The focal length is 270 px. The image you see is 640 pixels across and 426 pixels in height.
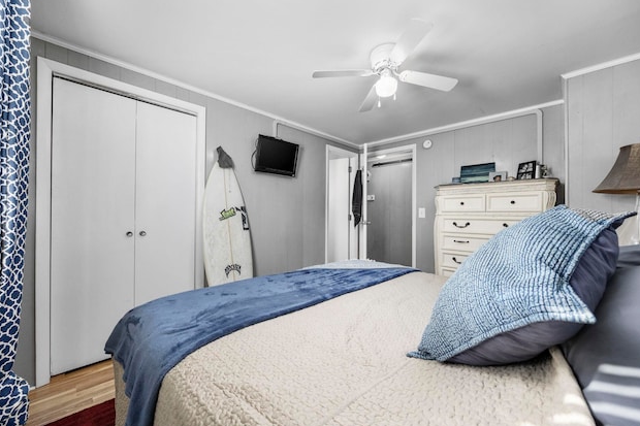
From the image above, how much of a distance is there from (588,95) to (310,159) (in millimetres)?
2845

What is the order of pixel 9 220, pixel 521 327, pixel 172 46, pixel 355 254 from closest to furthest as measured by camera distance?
pixel 521 327 → pixel 9 220 → pixel 172 46 → pixel 355 254

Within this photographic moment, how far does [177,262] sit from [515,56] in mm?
3339

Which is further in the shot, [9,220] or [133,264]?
[133,264]

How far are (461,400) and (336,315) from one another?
0.59 meters

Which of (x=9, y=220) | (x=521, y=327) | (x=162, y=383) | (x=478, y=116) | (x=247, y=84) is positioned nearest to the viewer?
(x=521, y=327)

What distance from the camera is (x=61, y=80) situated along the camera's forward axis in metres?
2.02

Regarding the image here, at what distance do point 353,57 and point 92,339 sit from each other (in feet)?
9.85

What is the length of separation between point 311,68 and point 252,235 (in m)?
1.86

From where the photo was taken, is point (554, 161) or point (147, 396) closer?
point (147, 396)

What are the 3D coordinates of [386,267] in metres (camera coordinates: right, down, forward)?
(0.49, 0.41, 1.99)

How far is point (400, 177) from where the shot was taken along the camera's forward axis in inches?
183

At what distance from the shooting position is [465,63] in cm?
216

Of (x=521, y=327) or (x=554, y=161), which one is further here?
(x=554, y=161)

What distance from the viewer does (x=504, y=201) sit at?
2.68 m

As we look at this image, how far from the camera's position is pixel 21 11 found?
4.57ft

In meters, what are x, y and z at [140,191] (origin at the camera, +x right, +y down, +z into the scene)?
(-1.56, -0.19, 2.37)

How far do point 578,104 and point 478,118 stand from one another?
44.5 inches

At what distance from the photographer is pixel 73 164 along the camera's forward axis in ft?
6.76

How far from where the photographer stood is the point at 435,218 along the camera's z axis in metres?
3.37

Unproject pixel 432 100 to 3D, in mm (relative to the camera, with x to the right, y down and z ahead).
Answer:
(1171, -1174, 2814)

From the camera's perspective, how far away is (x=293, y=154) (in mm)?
3471

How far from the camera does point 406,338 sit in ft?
2.86
